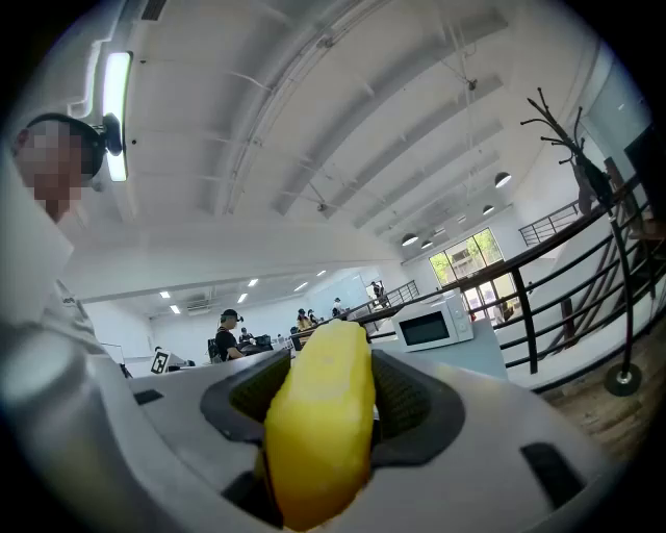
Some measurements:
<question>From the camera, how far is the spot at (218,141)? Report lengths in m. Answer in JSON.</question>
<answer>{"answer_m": 1.416}</answer>
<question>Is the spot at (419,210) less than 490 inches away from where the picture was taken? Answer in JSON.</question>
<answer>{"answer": true}</answer>
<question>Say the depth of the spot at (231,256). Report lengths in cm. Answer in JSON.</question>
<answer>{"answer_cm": 237.5}</answer>
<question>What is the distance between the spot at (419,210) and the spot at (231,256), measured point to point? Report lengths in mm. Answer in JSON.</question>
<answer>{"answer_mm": 6067}</answer>
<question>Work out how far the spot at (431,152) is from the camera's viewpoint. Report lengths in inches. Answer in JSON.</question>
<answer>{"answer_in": 120.2}</answer>
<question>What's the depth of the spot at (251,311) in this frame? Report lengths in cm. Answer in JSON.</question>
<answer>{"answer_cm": 609.5}</answer>
